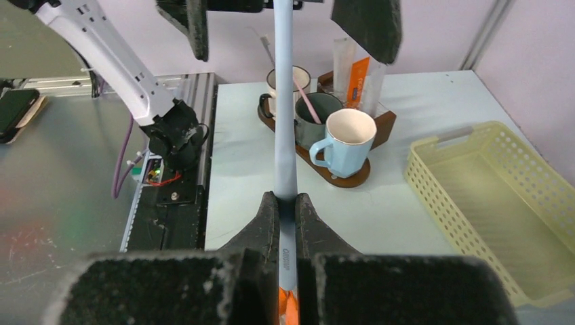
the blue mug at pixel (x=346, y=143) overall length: 117 millimetres
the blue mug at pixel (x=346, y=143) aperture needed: 80 millimetres
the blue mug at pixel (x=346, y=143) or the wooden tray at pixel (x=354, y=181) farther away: the wooden tray
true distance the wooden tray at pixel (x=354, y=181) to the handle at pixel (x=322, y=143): 122 millimetres
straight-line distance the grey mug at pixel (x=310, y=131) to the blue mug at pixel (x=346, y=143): 97 millimetres
